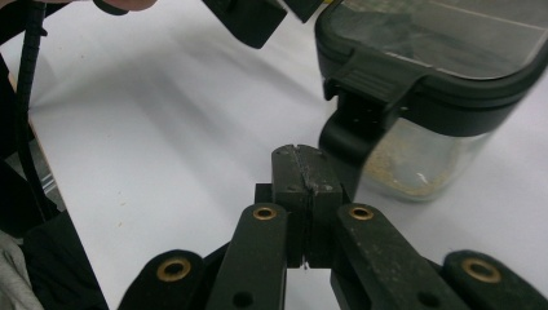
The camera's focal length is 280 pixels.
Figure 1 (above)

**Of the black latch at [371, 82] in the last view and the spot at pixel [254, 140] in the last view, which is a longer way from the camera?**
spot at pixel [254, 140] in the last view

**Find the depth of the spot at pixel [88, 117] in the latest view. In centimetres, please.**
25.0

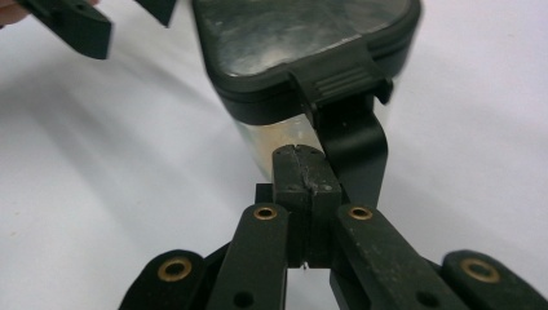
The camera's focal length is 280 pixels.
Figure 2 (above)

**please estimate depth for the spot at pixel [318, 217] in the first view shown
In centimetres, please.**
7.5

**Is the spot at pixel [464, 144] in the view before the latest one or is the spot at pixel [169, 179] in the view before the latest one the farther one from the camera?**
spot at pixel [169, 179] in the view before the latest one

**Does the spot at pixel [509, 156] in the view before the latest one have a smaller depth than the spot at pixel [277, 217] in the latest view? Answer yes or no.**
no

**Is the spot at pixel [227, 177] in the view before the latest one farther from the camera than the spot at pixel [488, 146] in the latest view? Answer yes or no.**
yes

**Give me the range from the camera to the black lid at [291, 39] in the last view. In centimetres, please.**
10.2

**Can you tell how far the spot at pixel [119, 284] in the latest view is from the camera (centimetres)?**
15.5

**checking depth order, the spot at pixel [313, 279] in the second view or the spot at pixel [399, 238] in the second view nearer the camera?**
spot at pixel [399, 238] in the second view

